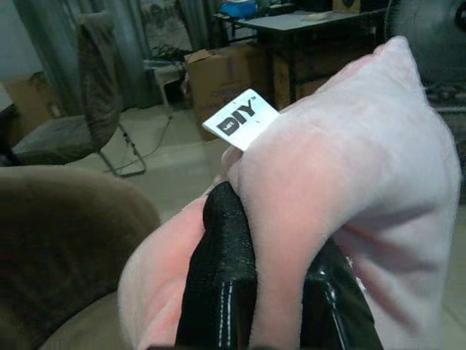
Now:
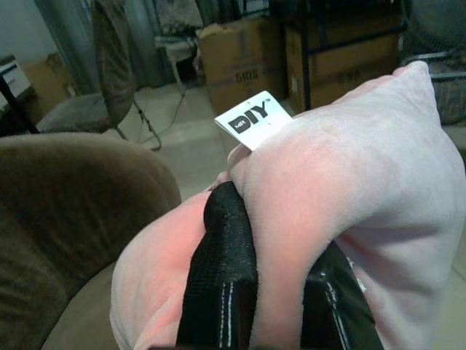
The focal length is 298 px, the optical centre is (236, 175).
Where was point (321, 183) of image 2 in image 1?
moved
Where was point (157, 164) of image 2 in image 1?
[138, 200]
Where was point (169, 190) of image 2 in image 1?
[150, 228]
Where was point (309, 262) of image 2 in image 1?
on the gripper
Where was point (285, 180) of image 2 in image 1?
moved
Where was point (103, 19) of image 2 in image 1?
[88, 43]
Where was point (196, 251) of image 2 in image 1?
on the gripper
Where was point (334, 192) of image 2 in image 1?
moved
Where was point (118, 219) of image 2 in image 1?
[93, 261]
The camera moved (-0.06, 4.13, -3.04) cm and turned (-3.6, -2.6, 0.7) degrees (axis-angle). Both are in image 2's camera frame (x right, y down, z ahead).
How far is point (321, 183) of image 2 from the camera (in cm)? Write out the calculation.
Same point in image 1: it moved, so can't triangulate
Depth ≈ 6.1 cm
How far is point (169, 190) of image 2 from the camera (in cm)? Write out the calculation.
Same point in image 1: (150, 228)
Lens distortion: small
Corrected for the turn = (150, 228) rotated by (3.6, 2.6, -0.7) degrees = (166, 209)
Parallax in y = 209 - 190 = 19 px
Pixels from centre = 209 - 175 = 34 px
Depth = (focal length * move down - pixels from centre * move ahead) / parallax = (298 * 4.13 - 34 * (-3.04)) / 19 = (1230.74 - (-103.36)) / 19 = 1334.1 / 19 = 70.2 cm
